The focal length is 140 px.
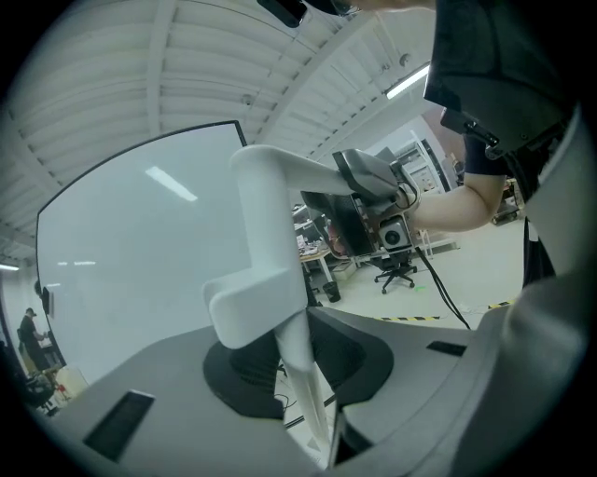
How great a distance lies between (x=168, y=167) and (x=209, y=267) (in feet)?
1.267

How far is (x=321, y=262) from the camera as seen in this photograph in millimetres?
2360

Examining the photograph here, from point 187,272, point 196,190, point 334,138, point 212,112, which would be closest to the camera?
point 187,272

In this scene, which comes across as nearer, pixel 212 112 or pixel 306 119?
pixel 212 112

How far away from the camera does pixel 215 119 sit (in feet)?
4.508

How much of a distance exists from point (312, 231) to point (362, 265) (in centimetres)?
138.6

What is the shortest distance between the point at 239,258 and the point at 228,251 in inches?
1.60

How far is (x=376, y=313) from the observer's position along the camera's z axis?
4.446ft

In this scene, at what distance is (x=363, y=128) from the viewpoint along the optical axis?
2.478 meters

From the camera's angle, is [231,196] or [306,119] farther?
[306,119]

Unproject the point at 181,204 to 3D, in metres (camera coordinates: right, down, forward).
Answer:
(-0.354, -0.092, 0.373)

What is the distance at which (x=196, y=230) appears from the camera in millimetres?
378

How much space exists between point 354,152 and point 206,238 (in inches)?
16.96

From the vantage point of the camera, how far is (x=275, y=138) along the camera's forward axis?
7.337ft

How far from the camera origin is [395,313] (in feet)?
3.905

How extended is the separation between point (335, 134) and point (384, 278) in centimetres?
299.1

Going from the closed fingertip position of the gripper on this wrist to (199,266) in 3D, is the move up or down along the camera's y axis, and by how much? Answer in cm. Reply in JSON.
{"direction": "down", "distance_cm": 4.5}

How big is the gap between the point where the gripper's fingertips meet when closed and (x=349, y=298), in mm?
2220

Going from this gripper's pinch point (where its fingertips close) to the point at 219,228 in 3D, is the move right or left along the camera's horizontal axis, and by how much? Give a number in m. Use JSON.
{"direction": "left", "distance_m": 0.235}

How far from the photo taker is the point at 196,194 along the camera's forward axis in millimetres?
396

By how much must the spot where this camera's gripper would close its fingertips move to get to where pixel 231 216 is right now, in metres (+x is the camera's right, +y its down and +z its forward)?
(-0.204, -0.107, 0.316)

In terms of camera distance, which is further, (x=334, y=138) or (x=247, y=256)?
(x=334, y=138)

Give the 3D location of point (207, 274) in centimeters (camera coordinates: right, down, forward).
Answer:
(-25.1, 12.0, 36.7)

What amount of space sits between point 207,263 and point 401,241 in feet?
1.483

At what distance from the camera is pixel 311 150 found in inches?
119.87

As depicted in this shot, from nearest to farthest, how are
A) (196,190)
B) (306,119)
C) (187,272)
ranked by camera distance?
(187,272) < (196,190) < (306,119)

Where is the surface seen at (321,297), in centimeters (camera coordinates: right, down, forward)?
(49.0, 113.6, 233.7)
